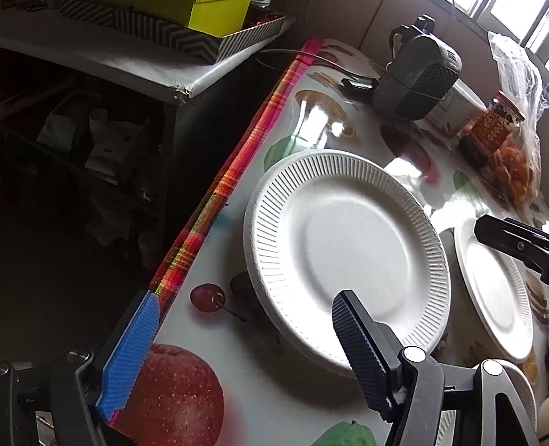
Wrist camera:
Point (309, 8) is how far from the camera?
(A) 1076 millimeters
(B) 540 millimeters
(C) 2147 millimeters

B

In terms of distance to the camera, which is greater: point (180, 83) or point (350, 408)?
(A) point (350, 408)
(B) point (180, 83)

B

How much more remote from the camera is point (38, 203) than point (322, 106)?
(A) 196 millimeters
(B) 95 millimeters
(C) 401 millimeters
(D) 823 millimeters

C

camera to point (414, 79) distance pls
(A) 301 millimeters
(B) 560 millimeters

A

